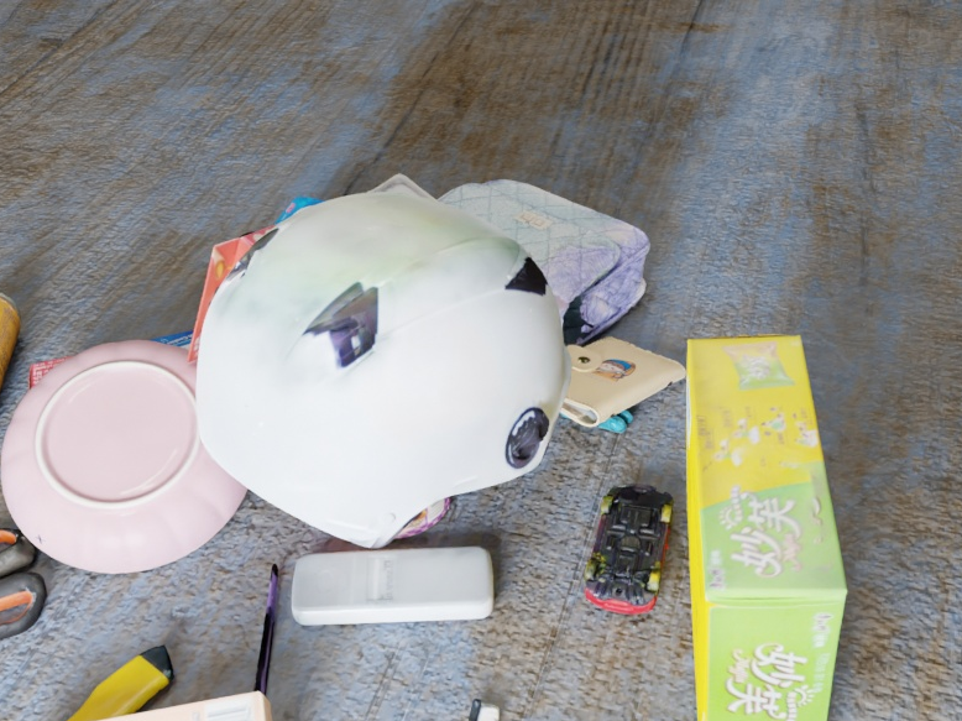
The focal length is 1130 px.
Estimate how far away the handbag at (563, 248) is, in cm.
98.7
